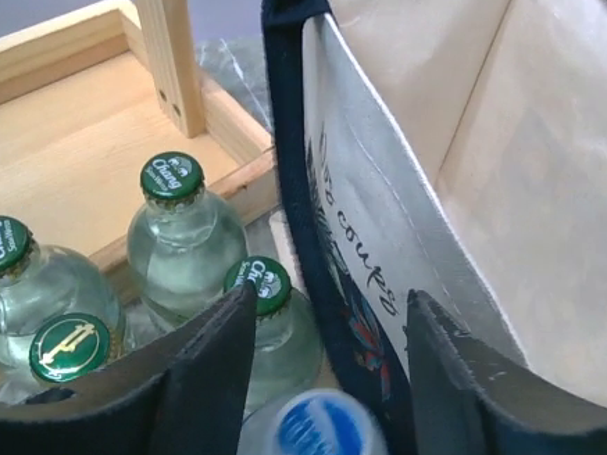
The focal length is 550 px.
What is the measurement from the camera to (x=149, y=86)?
0.501m

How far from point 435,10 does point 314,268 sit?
147 mm

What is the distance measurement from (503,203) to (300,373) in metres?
0.187

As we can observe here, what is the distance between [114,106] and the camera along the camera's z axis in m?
0.485

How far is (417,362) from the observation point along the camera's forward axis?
0.117 meters

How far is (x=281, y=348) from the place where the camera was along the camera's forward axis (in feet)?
0.797

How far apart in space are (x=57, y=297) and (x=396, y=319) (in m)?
0.158

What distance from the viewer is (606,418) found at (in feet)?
0.203

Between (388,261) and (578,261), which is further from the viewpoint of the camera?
(578,261)

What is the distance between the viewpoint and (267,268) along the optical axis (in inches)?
8.81

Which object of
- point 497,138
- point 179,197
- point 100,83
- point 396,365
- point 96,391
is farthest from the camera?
point 100,83

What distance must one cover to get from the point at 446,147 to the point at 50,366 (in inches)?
11.77

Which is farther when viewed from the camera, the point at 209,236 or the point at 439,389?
the point at 209,236

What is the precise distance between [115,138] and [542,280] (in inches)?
13.83

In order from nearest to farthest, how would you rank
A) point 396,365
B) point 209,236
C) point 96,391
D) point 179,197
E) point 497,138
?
point 96,391
point 396,365
point 179,197
point 209,236
point 497,138

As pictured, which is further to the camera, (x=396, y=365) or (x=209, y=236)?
(x=209, y=236)

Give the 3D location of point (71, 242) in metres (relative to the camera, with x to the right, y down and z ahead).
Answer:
(-0.168, 0.011, 0.411)

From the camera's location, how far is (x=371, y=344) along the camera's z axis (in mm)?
224

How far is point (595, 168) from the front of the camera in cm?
26.7

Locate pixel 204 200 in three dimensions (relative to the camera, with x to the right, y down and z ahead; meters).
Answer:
(-0.046, -0.013, 0.265)

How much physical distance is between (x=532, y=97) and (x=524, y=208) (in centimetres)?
7.3

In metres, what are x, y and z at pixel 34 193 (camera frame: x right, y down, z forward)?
(-0.204, -0.026, 0.433)

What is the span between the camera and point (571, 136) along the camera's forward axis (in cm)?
27.6
